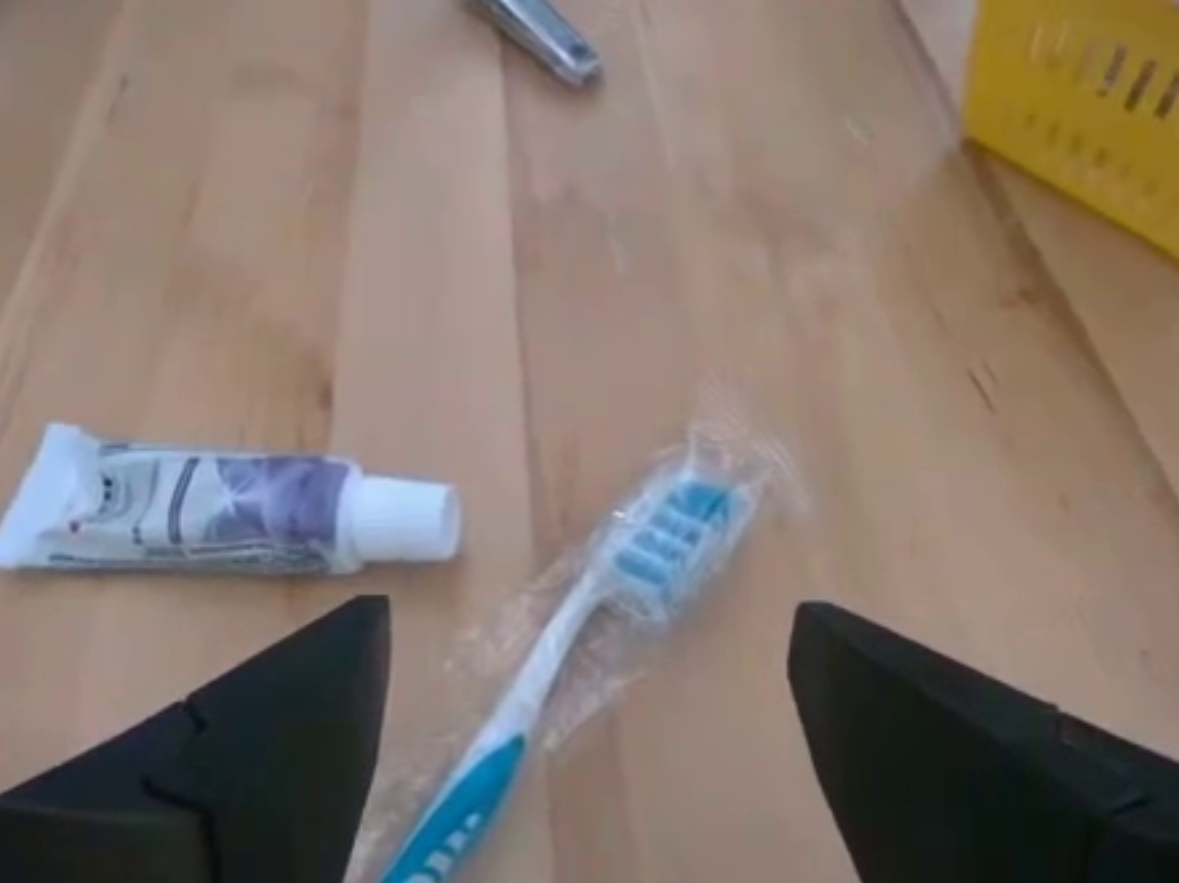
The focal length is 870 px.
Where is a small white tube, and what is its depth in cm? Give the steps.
Pixel: (214, 505)
Edges: (221, 570), (222, 453)
Apparent size = √((222 - 221)² + (570 - 453)²) = 117 px
Physical size ≈ 2.4 cm
Distance = focal length · physical size / apparent size = 870 · 2.4 / 117 = 17.8 cm
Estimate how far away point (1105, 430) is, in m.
0.194
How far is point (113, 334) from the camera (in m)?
0.226
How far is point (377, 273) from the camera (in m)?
0.233
